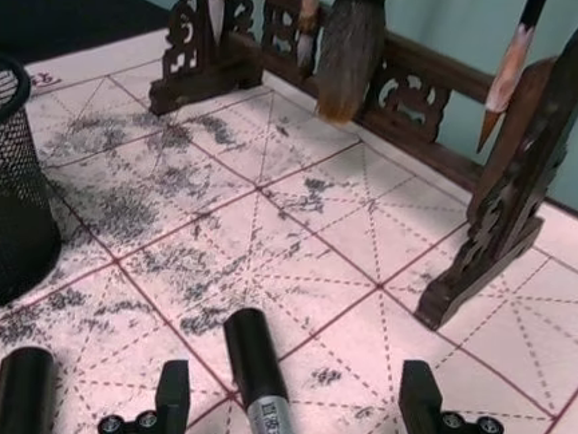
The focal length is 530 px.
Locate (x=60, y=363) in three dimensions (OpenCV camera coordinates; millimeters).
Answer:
(-103, 66, 234)

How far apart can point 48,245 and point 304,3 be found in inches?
7.62

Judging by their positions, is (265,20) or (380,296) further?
(265,20)

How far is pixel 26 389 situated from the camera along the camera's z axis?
8.07 inches

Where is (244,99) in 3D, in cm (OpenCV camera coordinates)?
(-3.7, -9.7, 43.4)

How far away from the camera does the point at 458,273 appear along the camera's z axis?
0.257 m

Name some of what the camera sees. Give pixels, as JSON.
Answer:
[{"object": "water-based marker", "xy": [254, 386]}]

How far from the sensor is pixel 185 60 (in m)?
0.401

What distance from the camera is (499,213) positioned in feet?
0.820

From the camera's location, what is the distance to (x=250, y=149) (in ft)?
1.242

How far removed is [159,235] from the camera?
303 mm

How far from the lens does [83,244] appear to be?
29.2cm

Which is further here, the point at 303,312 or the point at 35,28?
the point at 35,28

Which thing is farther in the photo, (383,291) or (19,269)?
(383,291)

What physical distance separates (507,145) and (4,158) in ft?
0.741

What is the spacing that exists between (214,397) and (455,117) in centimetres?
27.3

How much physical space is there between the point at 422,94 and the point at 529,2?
0.076 metres

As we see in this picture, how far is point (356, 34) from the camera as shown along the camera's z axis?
26.1 centimetres
